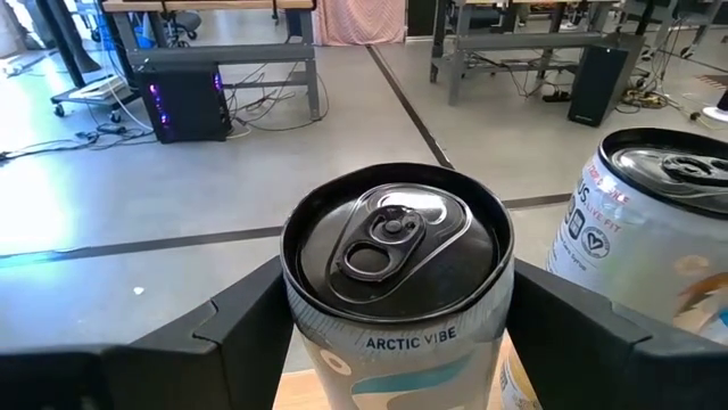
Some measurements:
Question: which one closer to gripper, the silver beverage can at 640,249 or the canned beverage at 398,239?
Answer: It's the canned beverage that's closer.

